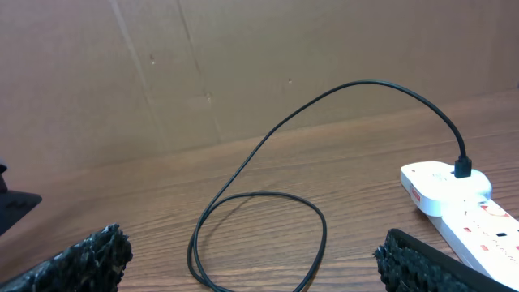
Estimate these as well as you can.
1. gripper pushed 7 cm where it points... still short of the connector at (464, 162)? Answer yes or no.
yes
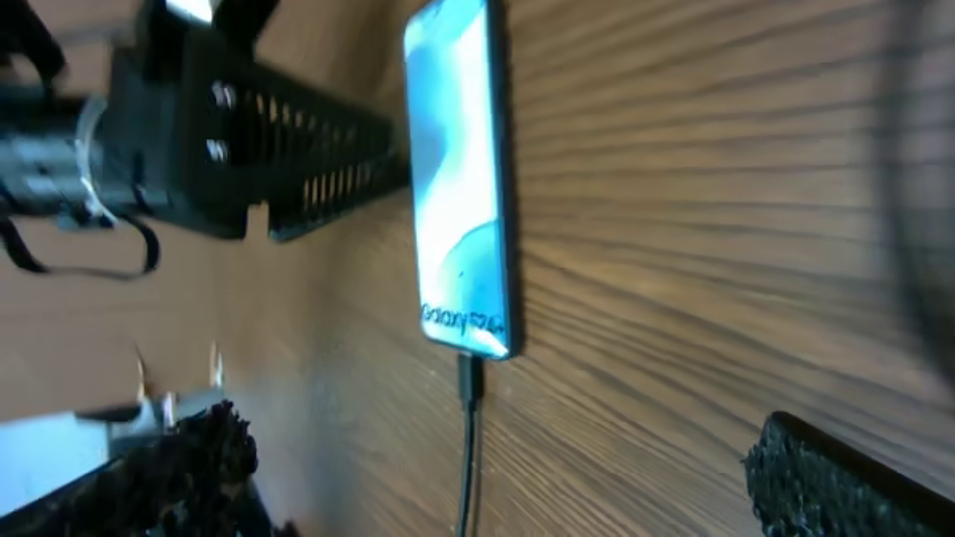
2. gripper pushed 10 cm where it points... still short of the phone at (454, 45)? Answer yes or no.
yes
